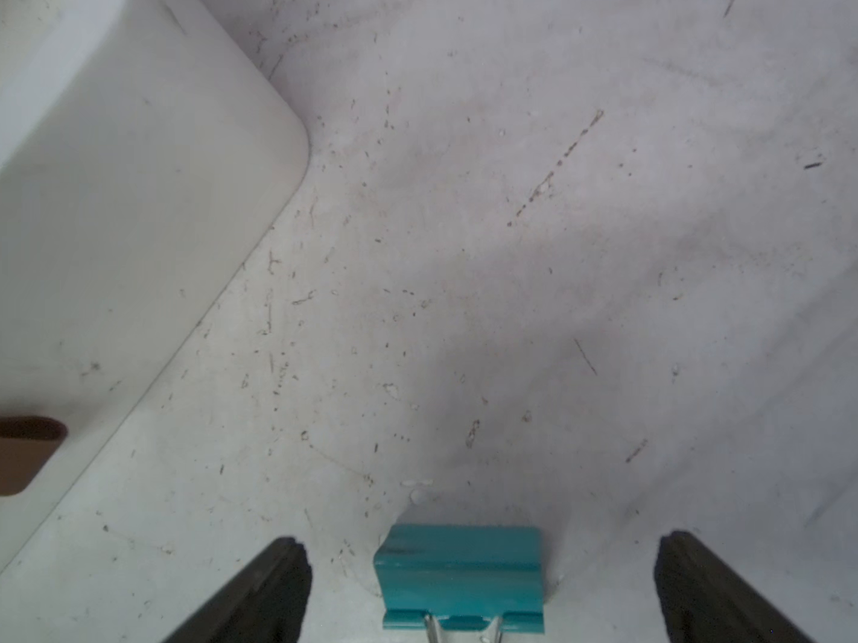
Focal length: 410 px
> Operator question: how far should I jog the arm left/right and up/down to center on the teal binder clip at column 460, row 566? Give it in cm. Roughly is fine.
1 cm left / 3 cm down
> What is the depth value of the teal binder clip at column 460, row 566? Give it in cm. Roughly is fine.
approximately 12 cm
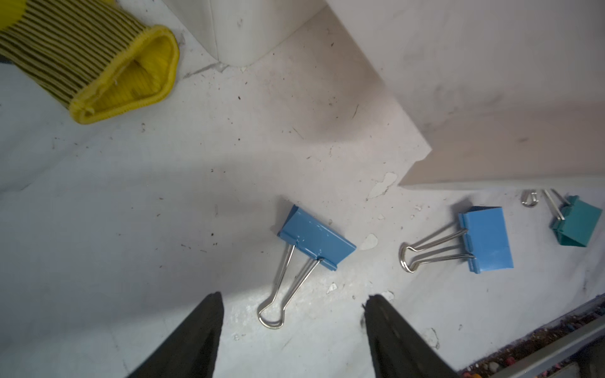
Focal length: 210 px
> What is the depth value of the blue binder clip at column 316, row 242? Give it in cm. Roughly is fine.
approximately 15 cm
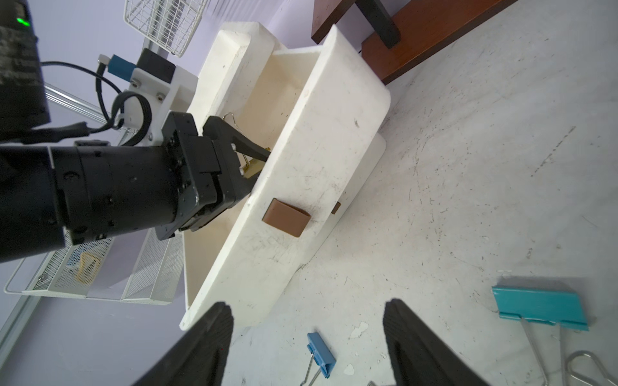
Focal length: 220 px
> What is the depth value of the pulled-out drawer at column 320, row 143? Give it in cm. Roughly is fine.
approximately 17 cm
